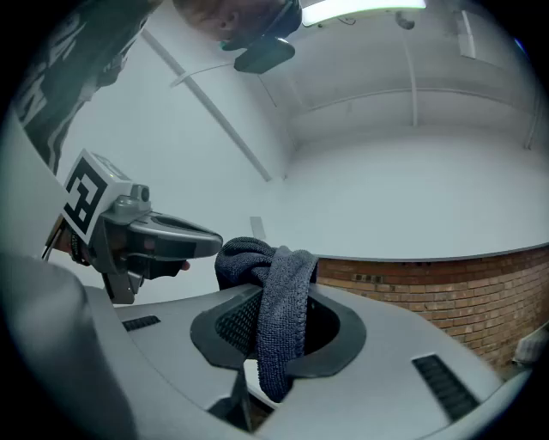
please estimate depth for the cloth located at (276, 302)
A) 8 cm B) 5 cm
Answer: A
Would you say the point at (299, 145) or the point at (319, 306) is farther from the camera?
A) the point at (299, 145) B) the point at (319, 306)
Answer: A
Tell me the distance between the camera and the point at (323, 259).
A) 106 cm B) 187 cm
Answer: A
How much distance separates the camera from the point at (328, 180)?
A) 132 cm B) 81 cm
Answer: A
What distance separates the point at (344, 191) from the cloth located at (276, 302)?
A) 128 cm B) 82 cm
Answer: A
How far is the point at (315, 150) from me, looking through this camera?
A) 91 cm B) 179 cm
Answer: B
What is the depth value of the point at (344, 191)?
A) 114 cm B) 245 cm
Answer: A
